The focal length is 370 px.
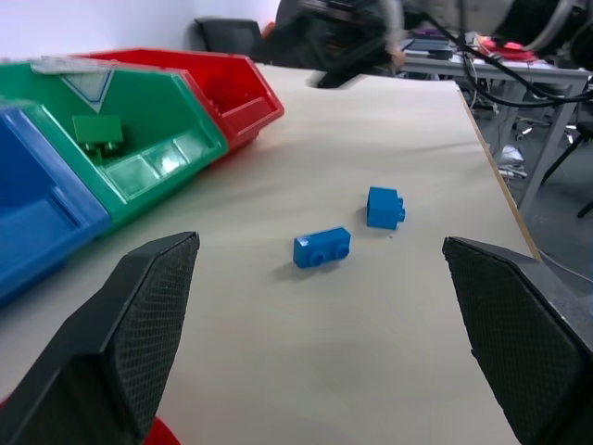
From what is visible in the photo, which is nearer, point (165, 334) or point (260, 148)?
point (165, 334)

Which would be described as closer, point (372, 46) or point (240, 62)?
point (372, 46)

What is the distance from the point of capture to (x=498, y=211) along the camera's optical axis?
26.9cm

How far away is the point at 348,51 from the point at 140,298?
0.993ft

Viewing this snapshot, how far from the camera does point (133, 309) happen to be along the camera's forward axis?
0.064 meters

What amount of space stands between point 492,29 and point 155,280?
0.372 meters

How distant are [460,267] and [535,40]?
33.5 cm

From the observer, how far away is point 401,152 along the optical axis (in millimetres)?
363

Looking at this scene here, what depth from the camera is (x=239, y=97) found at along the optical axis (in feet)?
1.248

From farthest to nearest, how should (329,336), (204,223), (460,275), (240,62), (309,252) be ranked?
(240,62) → (204,223) → (309,252) → (329,336) → (460,275)

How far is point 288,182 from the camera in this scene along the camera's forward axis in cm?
29.5

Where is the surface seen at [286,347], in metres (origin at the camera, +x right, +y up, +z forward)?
(-0.004, -0.052, 0.152)

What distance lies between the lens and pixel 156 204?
25.5 cm

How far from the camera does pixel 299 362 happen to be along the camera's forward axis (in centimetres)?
14.6

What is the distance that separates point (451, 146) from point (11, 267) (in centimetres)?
38.6

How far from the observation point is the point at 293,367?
0.143 metres

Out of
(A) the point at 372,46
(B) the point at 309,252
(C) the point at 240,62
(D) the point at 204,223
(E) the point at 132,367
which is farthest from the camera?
(C) the point at 240,62

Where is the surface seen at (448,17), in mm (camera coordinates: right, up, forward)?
(136, 183, 319)

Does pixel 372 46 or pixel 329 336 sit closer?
pixel 329 336

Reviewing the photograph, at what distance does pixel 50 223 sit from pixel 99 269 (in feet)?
0.142

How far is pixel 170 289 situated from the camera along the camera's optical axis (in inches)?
3.18

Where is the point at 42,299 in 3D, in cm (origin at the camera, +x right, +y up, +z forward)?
(-12.0, -3.6, 17.1)
